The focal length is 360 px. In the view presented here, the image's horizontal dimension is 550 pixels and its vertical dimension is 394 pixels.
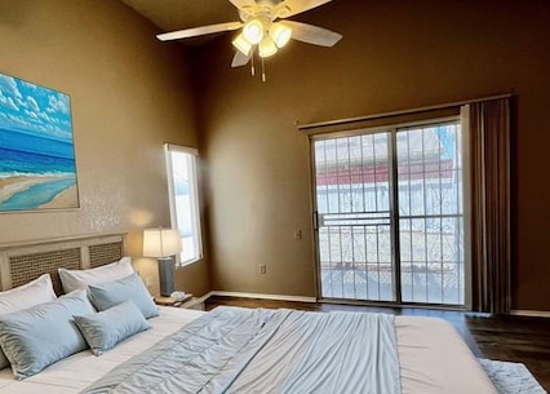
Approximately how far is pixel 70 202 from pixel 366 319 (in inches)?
99.6

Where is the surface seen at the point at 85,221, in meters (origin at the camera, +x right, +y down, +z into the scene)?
(-1.71, 0.22, 3.06)

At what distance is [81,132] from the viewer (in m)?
3.09

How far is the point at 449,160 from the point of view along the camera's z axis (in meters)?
4.22

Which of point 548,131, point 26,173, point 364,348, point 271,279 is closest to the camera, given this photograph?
point 364,348

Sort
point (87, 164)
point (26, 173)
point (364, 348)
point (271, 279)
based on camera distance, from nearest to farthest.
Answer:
point (364, 348) < point (26, 173) < point (87, 164) < point (271, 279)

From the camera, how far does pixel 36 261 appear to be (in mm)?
2527

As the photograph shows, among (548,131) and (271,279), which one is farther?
(271,279)

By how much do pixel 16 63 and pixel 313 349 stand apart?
2.88 m

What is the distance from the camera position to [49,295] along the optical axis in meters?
2.38

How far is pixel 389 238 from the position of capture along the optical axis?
447 cm

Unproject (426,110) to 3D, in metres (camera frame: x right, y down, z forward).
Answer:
(1.65, -0.95, 4.17)

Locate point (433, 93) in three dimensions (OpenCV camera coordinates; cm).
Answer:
(173, -114, 421)

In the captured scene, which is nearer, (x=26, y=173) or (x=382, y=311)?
(x=26, y=173)

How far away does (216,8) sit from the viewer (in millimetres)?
4174

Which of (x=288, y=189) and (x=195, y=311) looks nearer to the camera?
(x=195, y=311)

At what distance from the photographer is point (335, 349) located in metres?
2.03

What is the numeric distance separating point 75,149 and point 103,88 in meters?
0.74

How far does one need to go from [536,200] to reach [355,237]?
1.86m

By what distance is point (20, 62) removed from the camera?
2.56 m

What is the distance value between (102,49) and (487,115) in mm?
3956

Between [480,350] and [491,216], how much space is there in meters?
1.44

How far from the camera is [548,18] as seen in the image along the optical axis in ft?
12.8
